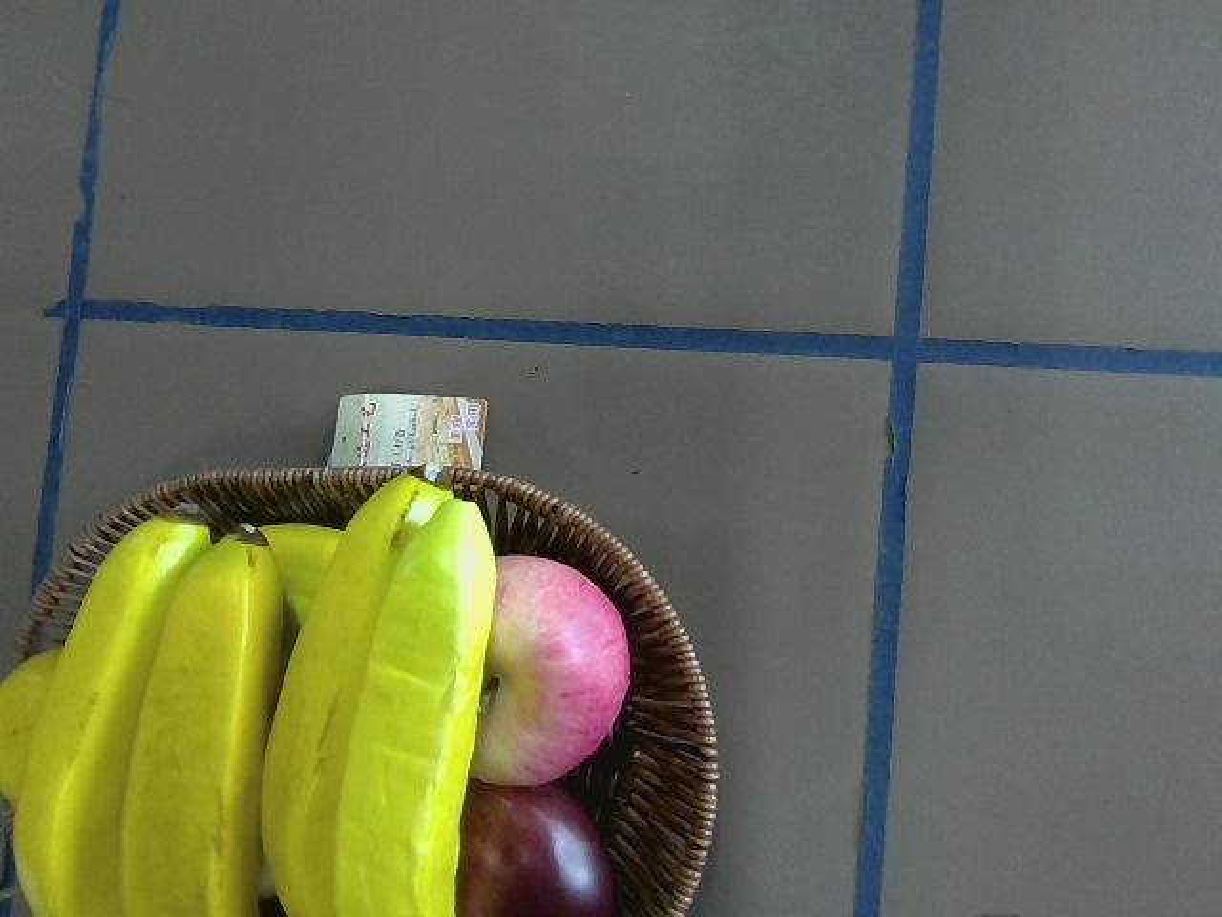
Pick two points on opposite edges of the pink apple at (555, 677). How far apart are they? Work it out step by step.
True span ≈ 7.6 cm
Edge pixels: (543, 782), (569, 568)
Span in pixels = sqrt((569 - 543)^2 + (782 - 568)^2) = 216 px
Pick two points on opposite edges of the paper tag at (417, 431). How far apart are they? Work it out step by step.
True span ≈ 7.0 cm
Edge pixels: (337, 430), (484, 432)
Span in pixels = sqrt((484 - 337)^2 + (432 - 430)^2) = 147 px
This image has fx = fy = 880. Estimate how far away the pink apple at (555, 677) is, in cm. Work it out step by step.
Depth = focal length * true span / span in pixels = 880 * 7.6 / 216 = 31.0 cm
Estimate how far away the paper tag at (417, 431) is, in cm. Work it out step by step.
Depth = focal length * true span / span in pixels = 880 * 7.0 / 147 = 41.9 cm
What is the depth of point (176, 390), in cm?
43.0
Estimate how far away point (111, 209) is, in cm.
44.3
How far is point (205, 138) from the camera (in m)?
0.44
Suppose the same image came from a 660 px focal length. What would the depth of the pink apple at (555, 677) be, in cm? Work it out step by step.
Depth = focal length * true span / span in pixels = 660 * 7.6 / 216 = 23.2 cm
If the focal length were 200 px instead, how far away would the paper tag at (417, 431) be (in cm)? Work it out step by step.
Depth = focal length * true span / span in pixels = 200 * 7.0 / 147 = 9.5 cm
